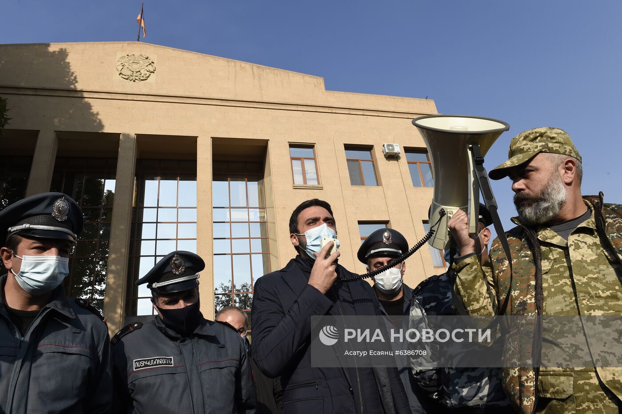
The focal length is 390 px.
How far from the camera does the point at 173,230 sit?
569 inches

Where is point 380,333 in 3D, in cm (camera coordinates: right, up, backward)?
(45, -83, -260)

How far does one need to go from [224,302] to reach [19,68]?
10.7 m

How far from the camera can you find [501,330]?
2.19m

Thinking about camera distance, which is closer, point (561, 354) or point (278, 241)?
point (561, 354)

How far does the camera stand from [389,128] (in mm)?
16266

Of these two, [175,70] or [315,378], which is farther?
[175,70]

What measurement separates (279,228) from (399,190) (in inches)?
195

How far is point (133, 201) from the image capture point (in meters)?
14.6

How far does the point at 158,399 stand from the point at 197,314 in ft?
2.05

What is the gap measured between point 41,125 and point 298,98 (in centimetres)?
908

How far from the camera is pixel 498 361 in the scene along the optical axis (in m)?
2.25

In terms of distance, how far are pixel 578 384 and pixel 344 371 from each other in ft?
3.73

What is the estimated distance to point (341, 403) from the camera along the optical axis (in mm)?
2096

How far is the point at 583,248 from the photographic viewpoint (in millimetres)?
2090

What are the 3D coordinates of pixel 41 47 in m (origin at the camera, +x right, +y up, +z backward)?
(-9.66, 5.71, -14.13)

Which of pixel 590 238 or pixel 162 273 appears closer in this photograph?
pixel 590 238

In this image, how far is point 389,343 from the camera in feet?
8.71

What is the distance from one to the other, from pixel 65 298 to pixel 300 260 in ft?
4.87

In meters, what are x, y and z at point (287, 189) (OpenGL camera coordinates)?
(-0.84, 0.62, -14.27)

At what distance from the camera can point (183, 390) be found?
2545 mm

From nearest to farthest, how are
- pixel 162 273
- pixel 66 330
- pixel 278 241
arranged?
1. pixel 66 330
2. pixel 162 273
3. pixel 278 241

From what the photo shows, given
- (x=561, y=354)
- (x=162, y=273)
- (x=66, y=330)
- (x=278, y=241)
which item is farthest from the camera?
(x=278, y=241)
